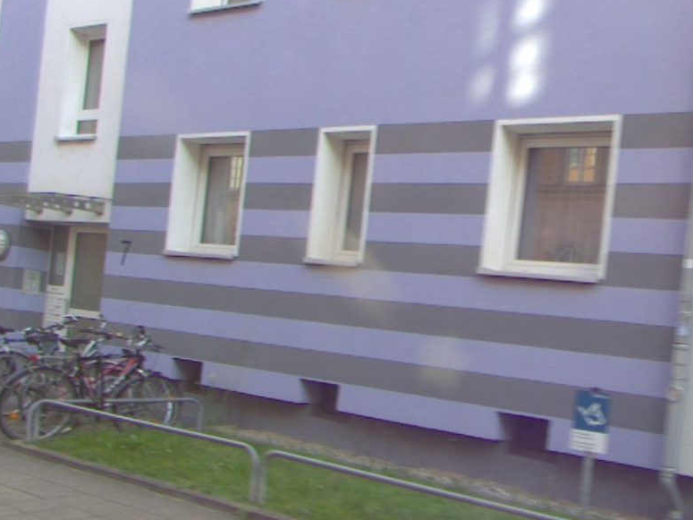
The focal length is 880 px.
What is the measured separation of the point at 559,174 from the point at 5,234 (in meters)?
8.55

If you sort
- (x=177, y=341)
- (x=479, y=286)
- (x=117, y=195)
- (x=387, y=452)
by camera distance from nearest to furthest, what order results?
1. (x=479, y=286)
2. (x=387, y=452)
3. (x=177, y=341)
4. (x=117, y=195)

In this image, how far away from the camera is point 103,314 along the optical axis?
12.0 metres

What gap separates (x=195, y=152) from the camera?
37.8ft

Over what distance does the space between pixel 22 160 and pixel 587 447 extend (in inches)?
388

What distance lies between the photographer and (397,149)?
8.93 m

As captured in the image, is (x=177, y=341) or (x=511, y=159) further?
(x=177, y=341)

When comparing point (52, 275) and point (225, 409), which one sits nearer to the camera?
point (225, 409)

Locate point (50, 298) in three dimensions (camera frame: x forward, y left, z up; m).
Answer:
(13.75, 4.06, -0.58)

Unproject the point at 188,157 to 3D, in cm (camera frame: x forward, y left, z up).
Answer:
(1147, 181, 114)

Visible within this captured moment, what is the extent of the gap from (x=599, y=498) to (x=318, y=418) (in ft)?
11.6

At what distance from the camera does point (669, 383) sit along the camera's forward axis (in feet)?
21.8

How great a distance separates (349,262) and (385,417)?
5.92 feet

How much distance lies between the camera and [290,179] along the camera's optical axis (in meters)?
9.98

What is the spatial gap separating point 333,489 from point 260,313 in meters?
3.45

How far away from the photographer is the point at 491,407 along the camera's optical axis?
305 inches

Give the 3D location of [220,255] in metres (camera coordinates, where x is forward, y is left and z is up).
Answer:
(11.12, 1.42, 0.03)

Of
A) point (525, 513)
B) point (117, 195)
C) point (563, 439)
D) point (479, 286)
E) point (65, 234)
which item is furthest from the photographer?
point (65, 234)

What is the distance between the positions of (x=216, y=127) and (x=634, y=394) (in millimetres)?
6023

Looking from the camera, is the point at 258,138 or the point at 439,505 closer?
the point at 439,505

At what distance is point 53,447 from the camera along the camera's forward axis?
8225mm

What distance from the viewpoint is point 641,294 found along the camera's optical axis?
6.91m

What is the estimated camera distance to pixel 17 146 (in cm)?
1383
